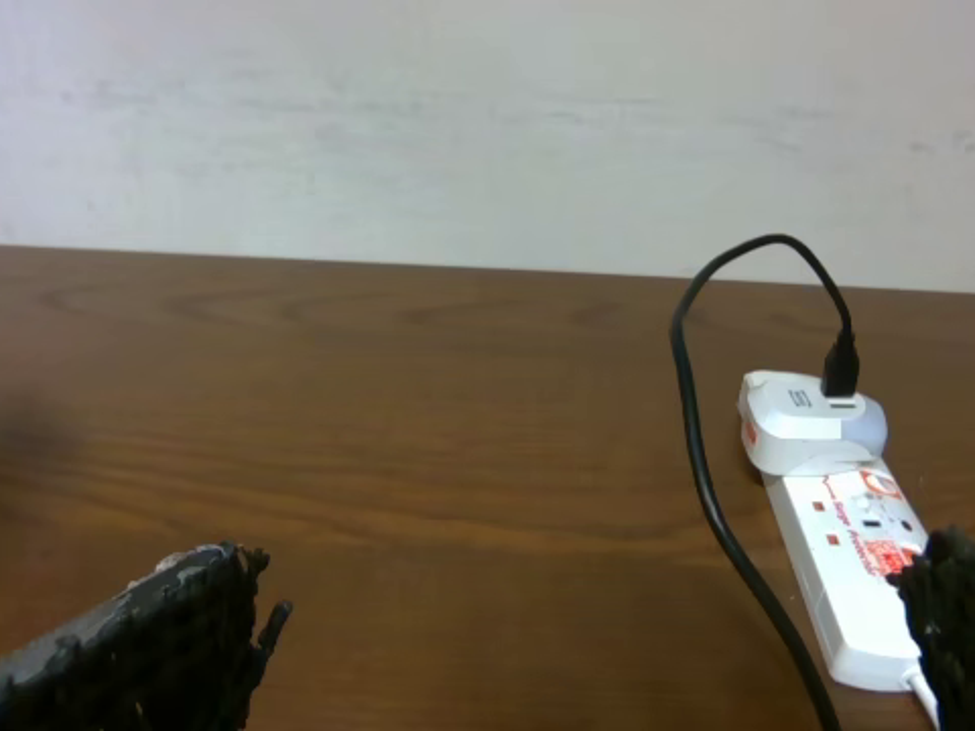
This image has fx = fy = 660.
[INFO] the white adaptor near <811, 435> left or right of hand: Right
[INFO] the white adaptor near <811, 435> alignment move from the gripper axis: Right 0.121 m, down 0.100 m
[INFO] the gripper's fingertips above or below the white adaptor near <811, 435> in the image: Below
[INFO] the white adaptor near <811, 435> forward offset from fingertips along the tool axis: 0.215 m
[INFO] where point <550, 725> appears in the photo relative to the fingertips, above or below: Below
